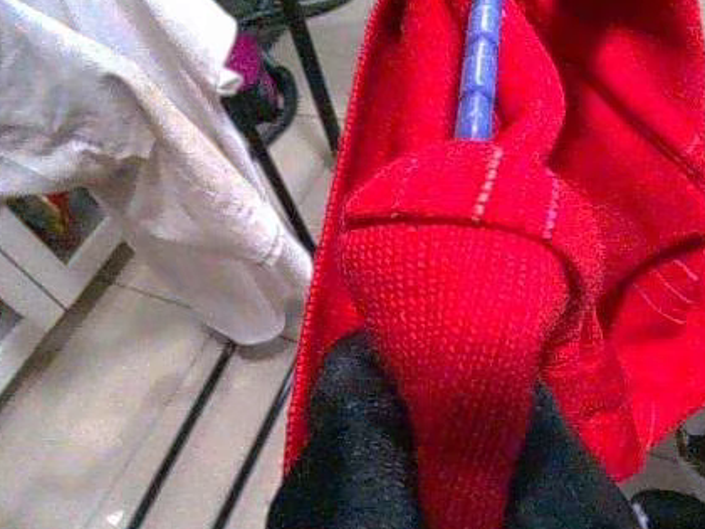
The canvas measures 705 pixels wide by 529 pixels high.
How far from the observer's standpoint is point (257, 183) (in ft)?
2.452

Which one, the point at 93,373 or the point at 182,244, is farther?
the point at 93,373

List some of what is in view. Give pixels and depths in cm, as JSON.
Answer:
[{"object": "blue bar", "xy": [482, 27], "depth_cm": 10.0}]

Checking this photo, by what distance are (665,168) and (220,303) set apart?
2.718ft

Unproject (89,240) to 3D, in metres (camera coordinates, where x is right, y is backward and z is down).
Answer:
(-0.479, -1.253, -0.040)

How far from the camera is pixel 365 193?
7.1cm

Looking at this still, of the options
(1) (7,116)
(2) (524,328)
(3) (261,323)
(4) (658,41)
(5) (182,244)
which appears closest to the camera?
(2) (524,328)

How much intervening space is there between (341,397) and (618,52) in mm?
134

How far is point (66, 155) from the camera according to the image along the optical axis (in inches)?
24.28

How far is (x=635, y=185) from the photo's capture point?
0.576 ft

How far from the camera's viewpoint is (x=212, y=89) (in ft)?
2.260

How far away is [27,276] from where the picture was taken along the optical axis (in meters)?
1.127

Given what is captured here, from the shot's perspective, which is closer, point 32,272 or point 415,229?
point 415,229

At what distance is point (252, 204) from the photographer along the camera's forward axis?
0.709m

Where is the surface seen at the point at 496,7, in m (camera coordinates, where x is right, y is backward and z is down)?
(0.021, -0.102, -0.038)

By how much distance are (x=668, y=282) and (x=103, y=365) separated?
1.134 m

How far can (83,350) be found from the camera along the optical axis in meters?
1.210

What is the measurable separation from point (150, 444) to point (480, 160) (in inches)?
42.50
